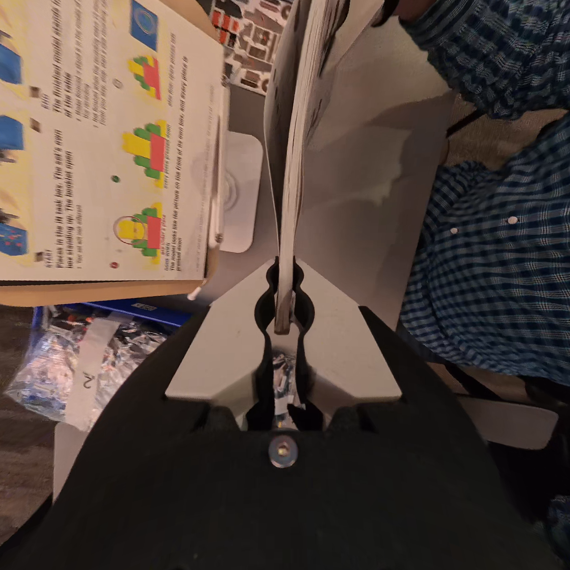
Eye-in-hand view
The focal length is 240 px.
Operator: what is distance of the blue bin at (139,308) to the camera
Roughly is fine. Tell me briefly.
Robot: The blue bin at (139,308) lies at roughly 0.45 metres from the camera.
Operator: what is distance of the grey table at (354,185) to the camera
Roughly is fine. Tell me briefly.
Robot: The grey table at (354,185) lies at roughly 0.48 metres from the camera.
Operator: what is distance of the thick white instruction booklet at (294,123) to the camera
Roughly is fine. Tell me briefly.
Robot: The thick white instruction booklet at (294,123) lies at roughly 0.12 metres from the camera.
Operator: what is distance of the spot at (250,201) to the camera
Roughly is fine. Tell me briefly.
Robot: The spot at (250,201) lies at roughly 0.48 metres from the camera.
